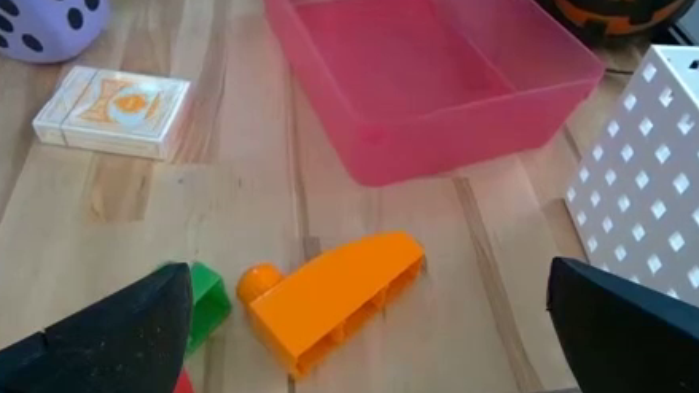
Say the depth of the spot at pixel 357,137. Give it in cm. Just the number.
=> 31.7
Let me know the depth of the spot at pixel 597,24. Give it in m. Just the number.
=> 0.456
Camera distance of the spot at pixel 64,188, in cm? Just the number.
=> 33.4
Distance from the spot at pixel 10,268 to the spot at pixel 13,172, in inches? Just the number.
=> 3.1
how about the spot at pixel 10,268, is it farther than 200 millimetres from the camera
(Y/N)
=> Y
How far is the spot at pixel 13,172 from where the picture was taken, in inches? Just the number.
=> 13.3
